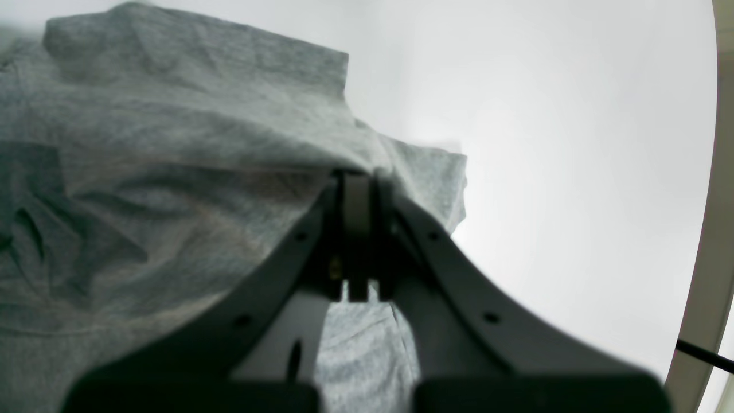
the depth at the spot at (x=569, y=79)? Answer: About 26.6 cm
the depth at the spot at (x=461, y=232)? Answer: About 25.3 cm
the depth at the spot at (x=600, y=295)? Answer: About 30.5 cm
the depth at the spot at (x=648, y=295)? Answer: About 32.7 cm
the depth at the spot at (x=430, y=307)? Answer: About 7.4 cm
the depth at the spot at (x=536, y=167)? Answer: About 26.5 cm
